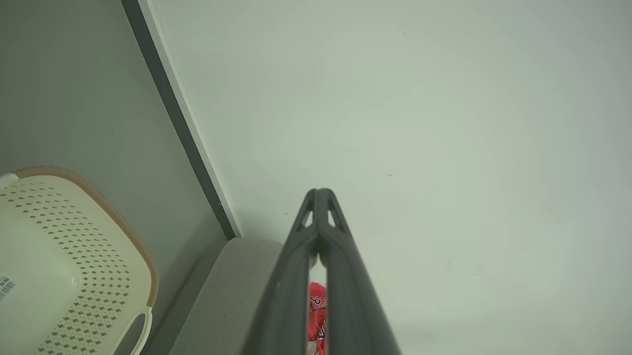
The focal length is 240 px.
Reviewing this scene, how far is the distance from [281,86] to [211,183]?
14.75 inches

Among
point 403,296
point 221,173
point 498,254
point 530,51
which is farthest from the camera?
point 403,296

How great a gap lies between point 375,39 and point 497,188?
1.828 ft

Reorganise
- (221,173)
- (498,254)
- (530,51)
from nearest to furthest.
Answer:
(530,51) → (221,173) → (498,254)

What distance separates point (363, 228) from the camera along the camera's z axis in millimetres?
837

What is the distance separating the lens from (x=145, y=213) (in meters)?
0.566

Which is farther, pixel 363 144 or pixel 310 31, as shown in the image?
pixel 363 144

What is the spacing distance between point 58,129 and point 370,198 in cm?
73.7

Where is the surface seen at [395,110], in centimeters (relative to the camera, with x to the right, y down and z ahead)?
(19.6, -19.5, 60.4)

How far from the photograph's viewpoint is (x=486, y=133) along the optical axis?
0.611 m

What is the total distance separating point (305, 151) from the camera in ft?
2.229

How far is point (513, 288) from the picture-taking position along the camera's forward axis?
3.129 ft

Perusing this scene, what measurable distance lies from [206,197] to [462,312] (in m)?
1.231

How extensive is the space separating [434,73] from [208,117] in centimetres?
57.6

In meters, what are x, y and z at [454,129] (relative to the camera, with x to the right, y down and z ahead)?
(0.355, -0.151, 0.615)

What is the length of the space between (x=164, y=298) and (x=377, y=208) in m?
0.662

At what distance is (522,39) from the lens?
19.10 inches

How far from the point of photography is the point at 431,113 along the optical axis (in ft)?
1.966

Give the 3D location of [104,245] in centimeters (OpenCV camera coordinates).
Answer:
(-35.0, 9.6, 37.3)

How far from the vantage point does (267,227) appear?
856 millimetres

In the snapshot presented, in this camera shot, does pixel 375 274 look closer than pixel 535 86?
No

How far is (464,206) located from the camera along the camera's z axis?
0.748m

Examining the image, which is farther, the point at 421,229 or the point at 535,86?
the point at 421,229
